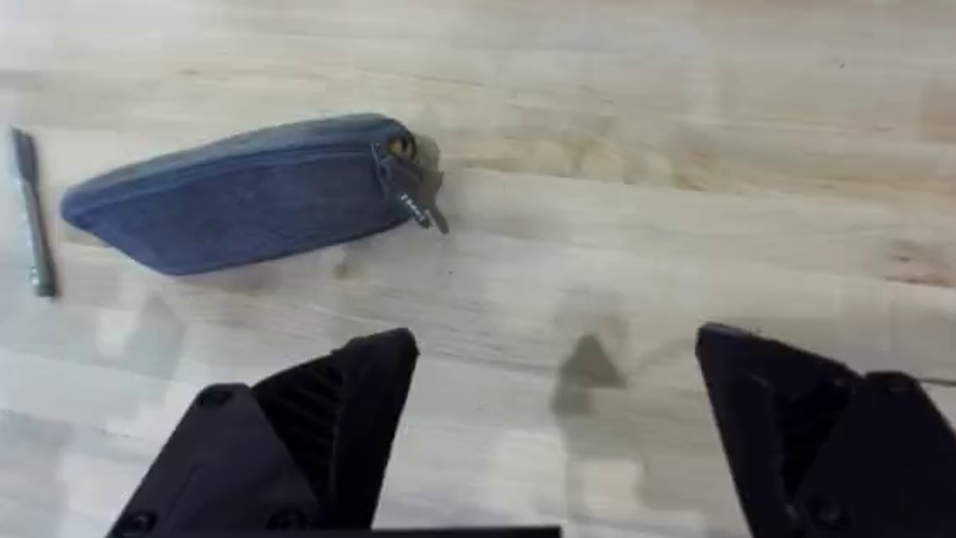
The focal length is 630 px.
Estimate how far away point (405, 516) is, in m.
0.43
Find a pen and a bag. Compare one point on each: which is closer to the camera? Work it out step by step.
Pen: at (31, 209), depth: about 49.8 cm
Bag: at (246, 192), depth: about 38.7 cm
Compare the depths: 38.7 < 49.8
Closer to the camera: bag
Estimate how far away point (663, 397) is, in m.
0.41
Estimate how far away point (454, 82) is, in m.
0.45
